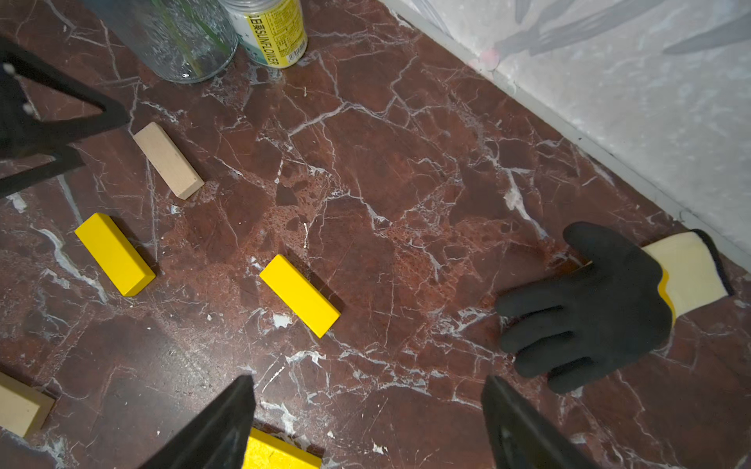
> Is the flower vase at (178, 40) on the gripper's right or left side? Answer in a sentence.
The flower vase at (178, 40) lies to the gripper's left.
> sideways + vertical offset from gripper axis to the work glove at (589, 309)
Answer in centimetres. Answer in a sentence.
The sideways and vertical offset from the gripper's axis to the work glove at (589, 309) is 22.3 centimetres right and 9.3 centimetres down.
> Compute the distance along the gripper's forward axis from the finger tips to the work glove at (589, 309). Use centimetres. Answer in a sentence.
In the pointing direction, the distance still to close between the jaws and the work glove at (589, 309) is 14.6 centimetres.
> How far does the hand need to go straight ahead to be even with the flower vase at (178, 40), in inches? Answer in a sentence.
The forward distance from the fingertips along the gripper's pointing direction to the flower vase at (178, 40) is 10.7 inches.
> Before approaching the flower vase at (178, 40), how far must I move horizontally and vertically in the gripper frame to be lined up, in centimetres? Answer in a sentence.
In the gripper frame, pointing the fingers straight at the flower vase at (178, 40) calls for a shift of 20.2 centimetres left and 13.6 centimetres up.
